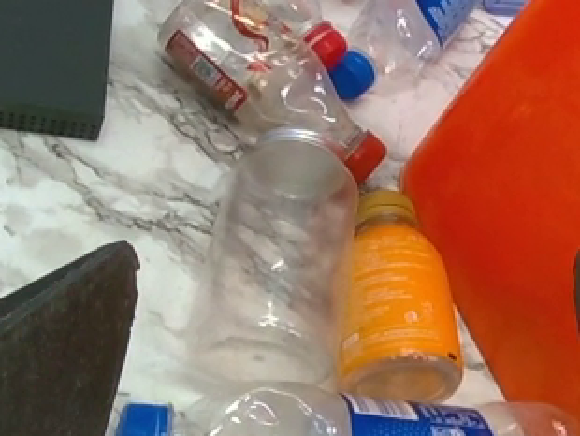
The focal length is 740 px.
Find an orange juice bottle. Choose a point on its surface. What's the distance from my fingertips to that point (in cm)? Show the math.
Where the fingertips would meet: pixel (354, 263), depth ≈ 14.9 cm
Orange juice bottle: pixel (401, 343), depth ≈ 35.3 cm
Forward = object depth - fingertip depth = 35.3 - 14.9 = 20.4 cm
Right of the fingertips ≈ 1.3 cm
Down from the fingertips ≈ 6.5 cm
Total distance = √(forward² + right² + down²) = √(20.4² + 1.3² + 6.5²) = 21.4 cm
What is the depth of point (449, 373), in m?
0.36
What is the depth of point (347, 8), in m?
0.56
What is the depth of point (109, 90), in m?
0.43
